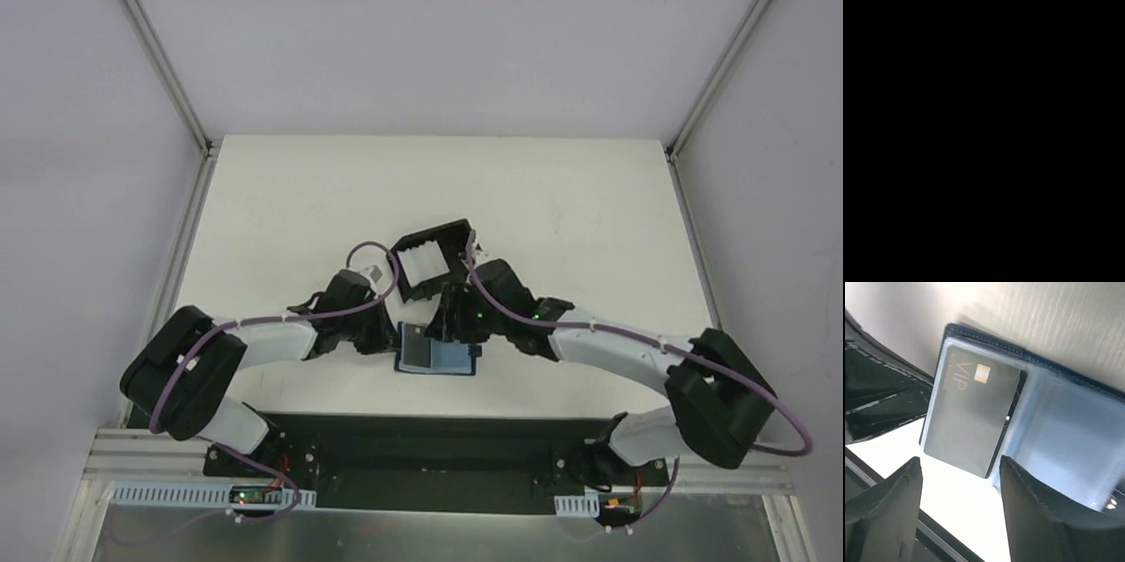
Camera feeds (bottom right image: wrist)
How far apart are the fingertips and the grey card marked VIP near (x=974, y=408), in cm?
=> about 5.1cm
